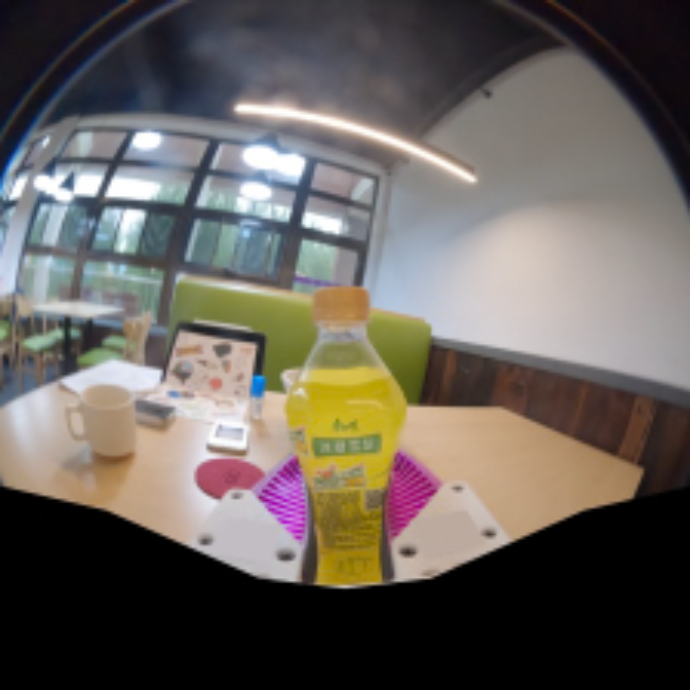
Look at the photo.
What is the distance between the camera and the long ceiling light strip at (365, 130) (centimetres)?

91.0 cm.

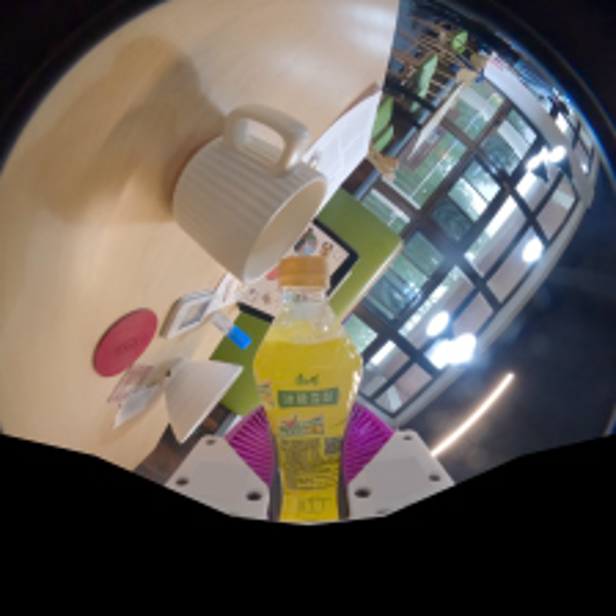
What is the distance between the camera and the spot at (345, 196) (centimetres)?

99.0 cm.

